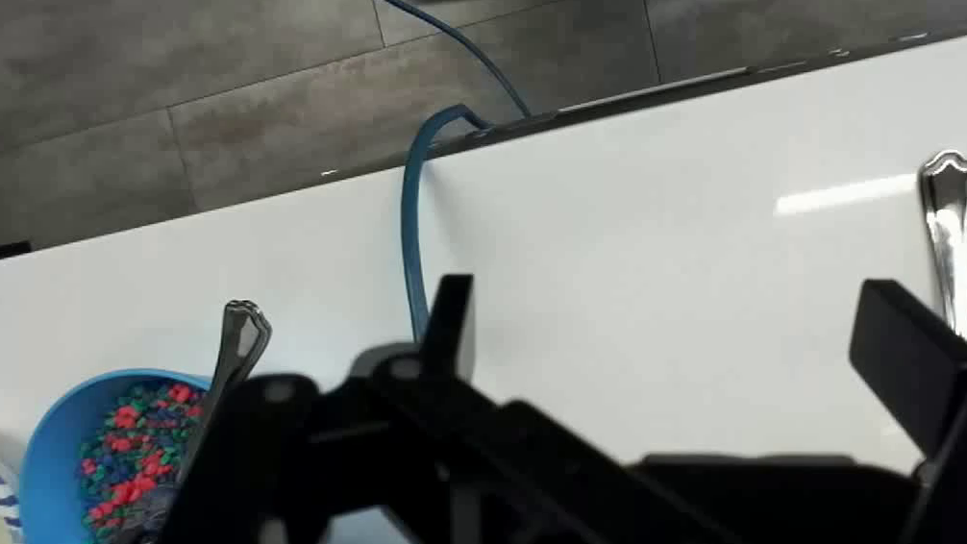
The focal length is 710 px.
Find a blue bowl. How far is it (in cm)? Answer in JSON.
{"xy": [50, 496], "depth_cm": 38.6}
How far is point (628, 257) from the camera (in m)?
0.36
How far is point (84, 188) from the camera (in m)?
1.41
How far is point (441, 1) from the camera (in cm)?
121.0
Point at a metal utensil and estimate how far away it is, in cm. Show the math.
Pixel: (947, 174)
Endpoints: (941, 301), (949, 150)
Span in pixels = √((949 − 941)² + (301 − 150)²) = 151 px
True span ≈ 7.1 cm
Depth = focal length × true span / span in pixels = 710 × 7.1 / 151 = 33.4 cm
